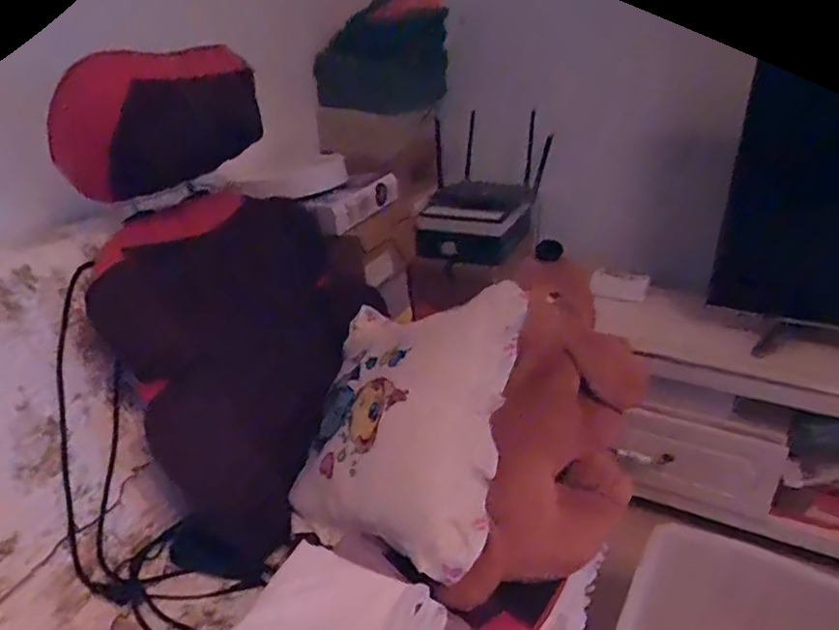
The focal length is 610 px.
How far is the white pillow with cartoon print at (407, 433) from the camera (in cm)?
82.1
